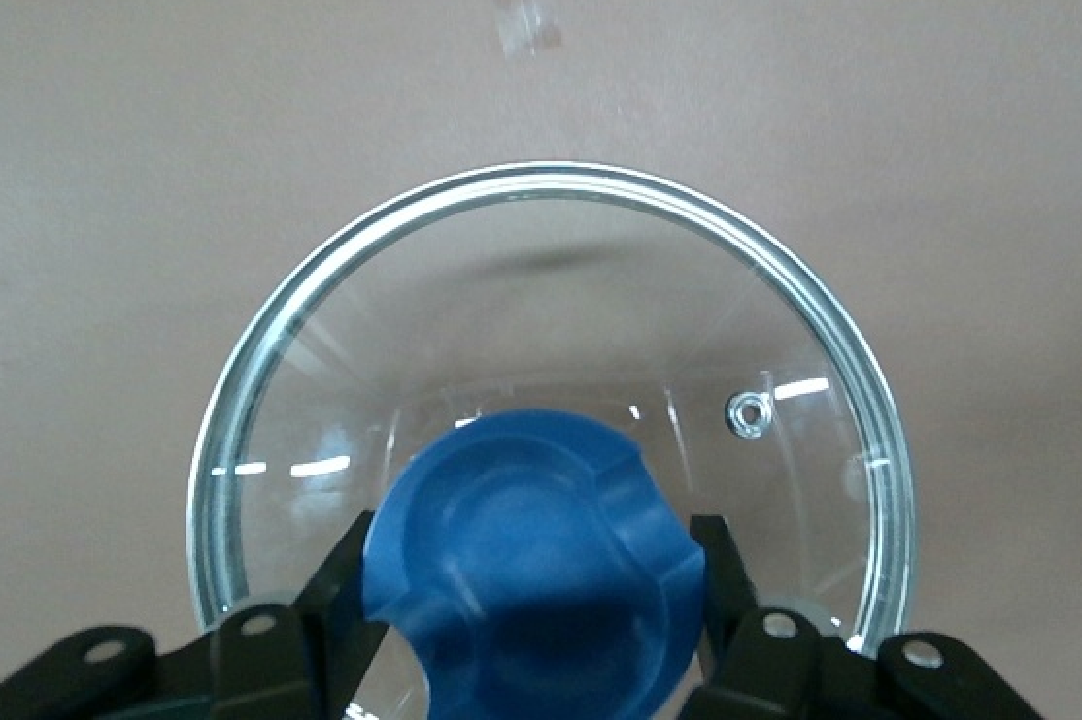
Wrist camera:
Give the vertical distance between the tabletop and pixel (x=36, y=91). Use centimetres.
0.0 cm
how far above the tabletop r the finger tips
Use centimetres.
13.6 cm
